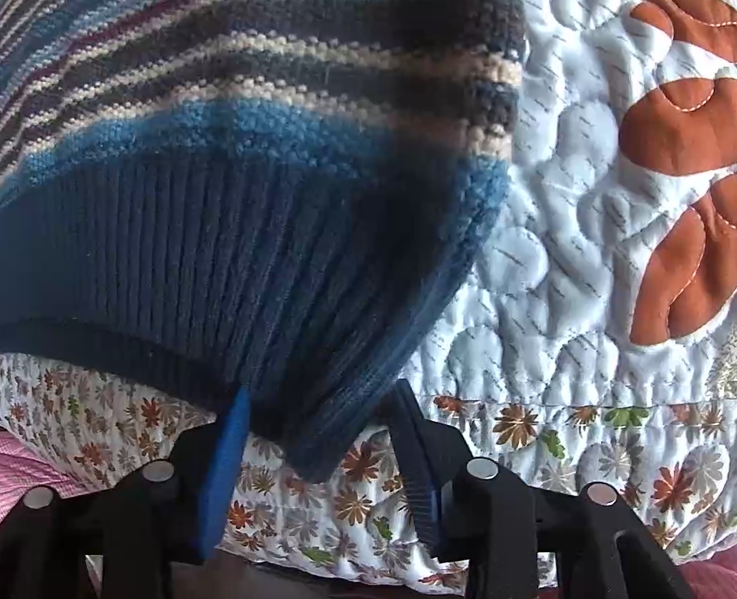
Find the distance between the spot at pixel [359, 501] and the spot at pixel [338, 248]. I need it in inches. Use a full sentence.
The 3D distance between the spot at pixel [359, 501] and the spot at pixel [338, 248] comes to 3.4 inches.
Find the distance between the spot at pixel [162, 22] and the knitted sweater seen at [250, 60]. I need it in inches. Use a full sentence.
The 3D distance between the spot at pixel [162, 22] and the knitted sweater seen at [250, 60] comes to 2.5 inches.
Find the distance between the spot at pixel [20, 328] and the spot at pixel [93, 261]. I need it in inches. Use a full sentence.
The 3D distance between the spot at pixel [20, 328] and the spot at pixel [93, 261] comes to 4.2 inches.
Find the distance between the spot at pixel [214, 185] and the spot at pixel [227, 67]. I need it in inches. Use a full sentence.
The 3D distance between the spot at pixel [214, 185] and the spot at pixel [227, 67] comes to 1.7 inches.
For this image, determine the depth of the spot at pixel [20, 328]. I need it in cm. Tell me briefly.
The depth of the spot at pixel [20, 328] is 19.2 centimetres.
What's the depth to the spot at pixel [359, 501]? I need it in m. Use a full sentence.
The spot at pixel [359, 501] has a depth from the camera of 0.133 metres.
